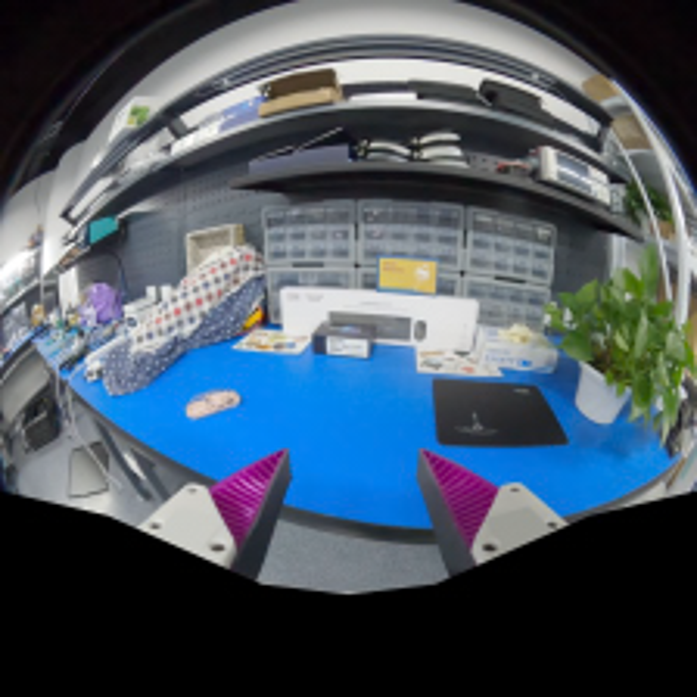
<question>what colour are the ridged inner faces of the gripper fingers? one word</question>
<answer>Purple</answer>
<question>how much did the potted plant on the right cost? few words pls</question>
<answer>Can't tell from the photo</answer>
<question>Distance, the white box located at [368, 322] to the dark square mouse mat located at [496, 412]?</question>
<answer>Roughly 0.399 m</answer>
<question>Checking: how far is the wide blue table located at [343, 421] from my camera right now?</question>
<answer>Roughly 0.440 m</answer>
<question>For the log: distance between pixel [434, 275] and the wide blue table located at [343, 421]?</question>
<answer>Roughly 0.416 m</answer>
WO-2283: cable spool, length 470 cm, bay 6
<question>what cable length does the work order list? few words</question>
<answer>470 cm</answer>
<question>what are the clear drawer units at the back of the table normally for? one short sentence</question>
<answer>They're used to store and sort small parts.</answer>
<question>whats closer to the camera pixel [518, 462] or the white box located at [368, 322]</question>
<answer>Pixel [518, 462]</answer>
